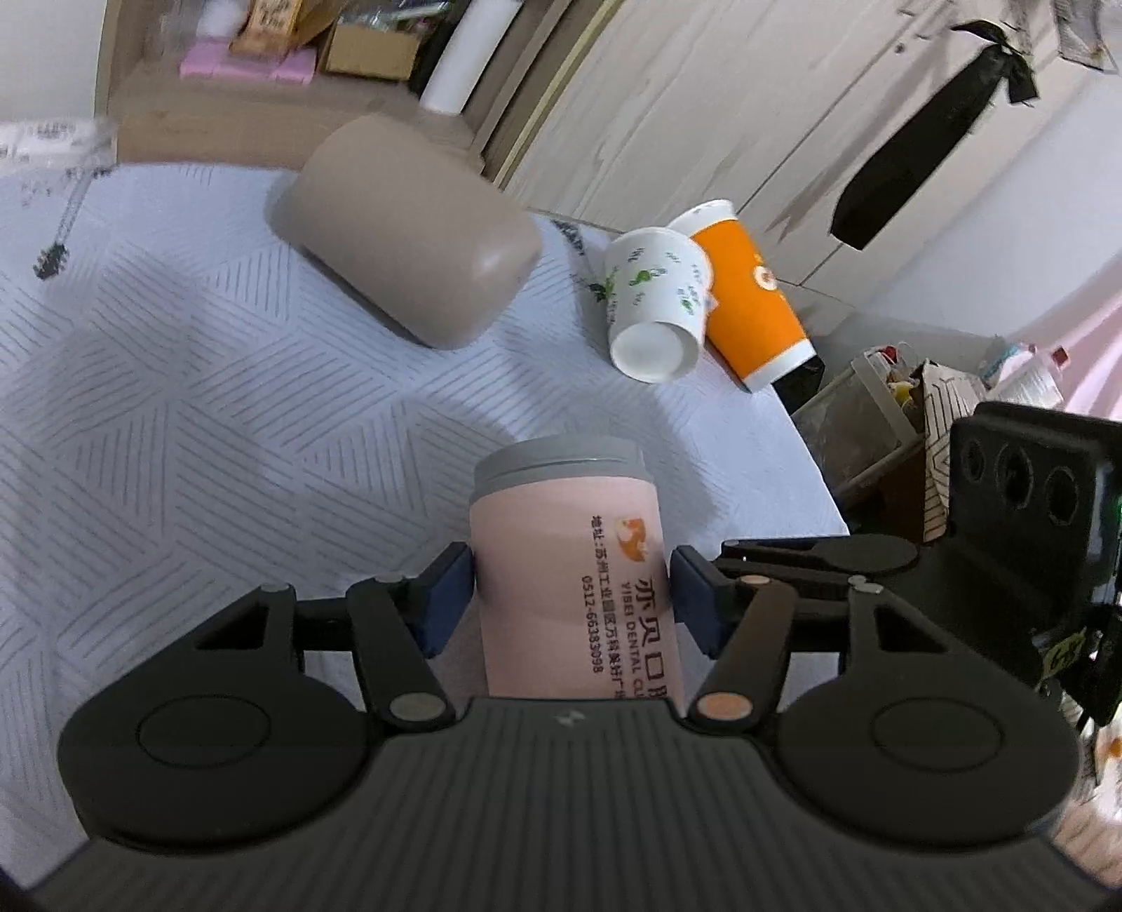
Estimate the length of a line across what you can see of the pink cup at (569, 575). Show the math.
True span ≈ 5.3 cm
Edges: (476, 587), (667, 564)
Span in the image = √((667 - 476)² + (587 - 564)²) = 192 px
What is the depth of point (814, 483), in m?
0.368
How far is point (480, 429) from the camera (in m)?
0.234
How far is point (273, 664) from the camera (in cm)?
6.1
